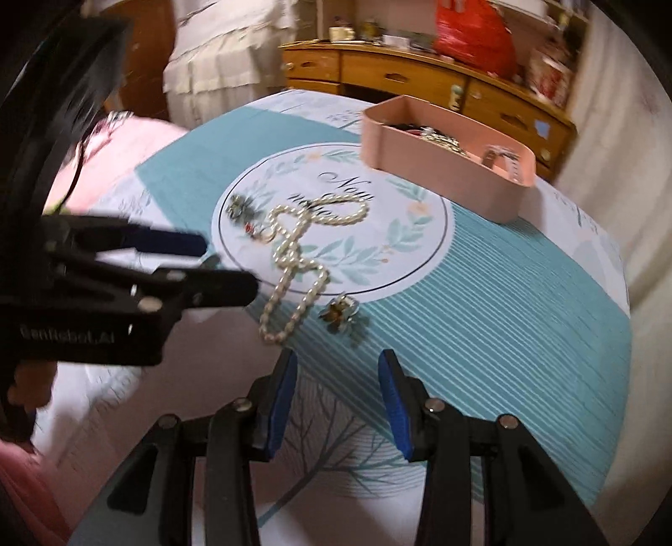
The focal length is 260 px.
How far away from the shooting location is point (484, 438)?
0.064 metres

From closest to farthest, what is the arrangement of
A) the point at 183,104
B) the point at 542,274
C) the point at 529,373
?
the point at 529,373, the point at 542,274, the point at 183,104

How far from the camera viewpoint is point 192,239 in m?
0.149

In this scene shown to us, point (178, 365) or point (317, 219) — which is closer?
point (178, 365)

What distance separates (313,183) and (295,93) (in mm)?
340

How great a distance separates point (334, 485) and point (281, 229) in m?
0.168

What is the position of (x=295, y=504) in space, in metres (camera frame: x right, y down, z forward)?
(-0.020, 0.105, 0.092)

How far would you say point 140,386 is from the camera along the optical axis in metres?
0.119

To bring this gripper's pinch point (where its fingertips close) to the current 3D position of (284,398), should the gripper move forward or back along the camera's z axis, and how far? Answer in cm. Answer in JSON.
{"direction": "back", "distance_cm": 4.1}

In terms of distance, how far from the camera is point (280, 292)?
0.509 feet

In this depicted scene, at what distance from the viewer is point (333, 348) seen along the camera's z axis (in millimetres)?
136

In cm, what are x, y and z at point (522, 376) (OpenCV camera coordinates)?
(11.5, 5.4, 12.2)

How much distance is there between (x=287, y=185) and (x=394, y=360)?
0.177 m

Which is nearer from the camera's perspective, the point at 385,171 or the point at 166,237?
the point at 166,237

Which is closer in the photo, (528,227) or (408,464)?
(408,464)

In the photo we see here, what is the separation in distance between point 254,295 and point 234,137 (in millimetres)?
279

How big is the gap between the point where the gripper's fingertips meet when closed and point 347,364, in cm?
0.6

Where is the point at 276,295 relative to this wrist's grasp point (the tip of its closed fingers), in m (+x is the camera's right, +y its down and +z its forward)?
(-0.038, -0.033, 0.023)

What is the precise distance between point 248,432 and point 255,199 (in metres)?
0.189

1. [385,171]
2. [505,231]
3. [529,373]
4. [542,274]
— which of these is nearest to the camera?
[529,373]

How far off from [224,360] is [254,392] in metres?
0.057

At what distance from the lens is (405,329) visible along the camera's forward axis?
14.2cm

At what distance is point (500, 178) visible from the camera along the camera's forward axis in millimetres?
157

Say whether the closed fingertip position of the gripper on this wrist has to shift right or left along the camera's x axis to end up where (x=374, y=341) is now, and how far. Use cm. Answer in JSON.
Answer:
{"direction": "right", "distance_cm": 2.0}

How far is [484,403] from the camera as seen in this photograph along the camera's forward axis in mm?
116

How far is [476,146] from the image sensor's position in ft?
0.796

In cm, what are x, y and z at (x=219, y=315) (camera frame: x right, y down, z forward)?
(-7.3, 1.6, 14.6)
